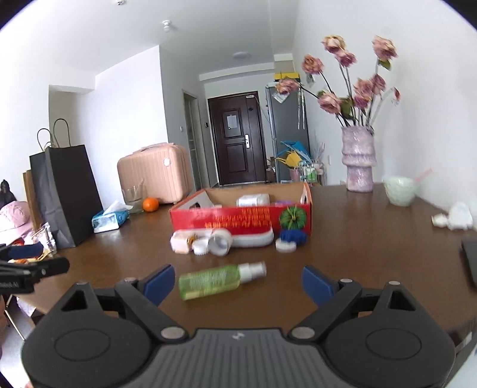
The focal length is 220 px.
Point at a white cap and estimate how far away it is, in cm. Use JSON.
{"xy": [249, 271], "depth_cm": 31.2}
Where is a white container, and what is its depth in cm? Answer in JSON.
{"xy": [399, 187], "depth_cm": 50.6}
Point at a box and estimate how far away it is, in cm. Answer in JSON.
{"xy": [211, 209], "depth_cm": 48.0}
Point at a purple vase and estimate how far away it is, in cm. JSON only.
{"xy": [358, 142], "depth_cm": 65.4}
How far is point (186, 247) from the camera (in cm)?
43.6
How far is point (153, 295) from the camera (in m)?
0.10
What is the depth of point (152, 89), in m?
2.64
